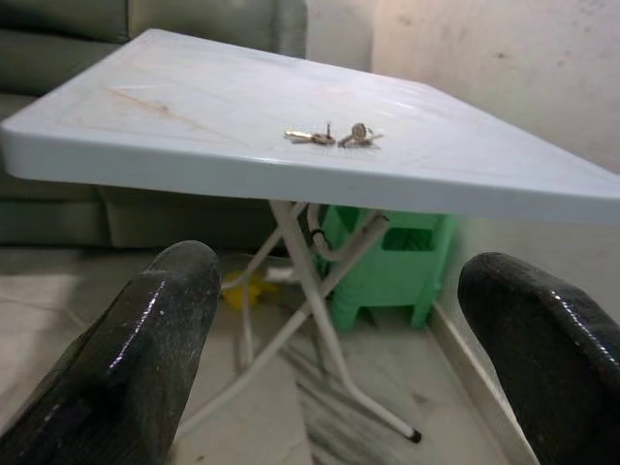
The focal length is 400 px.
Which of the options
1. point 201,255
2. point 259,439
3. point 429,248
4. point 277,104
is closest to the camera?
point 201,255

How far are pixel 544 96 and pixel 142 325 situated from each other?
3.620ft

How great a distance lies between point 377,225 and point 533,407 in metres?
0.64

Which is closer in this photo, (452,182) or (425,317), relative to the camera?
(452,182)

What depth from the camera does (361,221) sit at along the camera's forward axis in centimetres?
75.8

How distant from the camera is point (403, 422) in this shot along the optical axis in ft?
3.02

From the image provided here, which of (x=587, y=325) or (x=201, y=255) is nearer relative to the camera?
(x=587, y=325)

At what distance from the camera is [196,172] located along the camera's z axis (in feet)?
1.16

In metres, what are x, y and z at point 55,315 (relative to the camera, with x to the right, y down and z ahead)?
(-0.675, 0.222, 1.019)

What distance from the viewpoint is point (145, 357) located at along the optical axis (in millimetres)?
61

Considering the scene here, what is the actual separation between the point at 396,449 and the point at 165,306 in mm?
988

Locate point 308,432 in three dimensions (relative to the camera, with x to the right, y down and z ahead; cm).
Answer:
(-0.5, 46.3, 88.8)

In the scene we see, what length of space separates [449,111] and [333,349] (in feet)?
1.81

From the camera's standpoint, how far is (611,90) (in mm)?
801

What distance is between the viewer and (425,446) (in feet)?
3.00

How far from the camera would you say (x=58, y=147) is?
32.0 cm

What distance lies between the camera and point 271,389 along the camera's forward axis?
3.127 ft
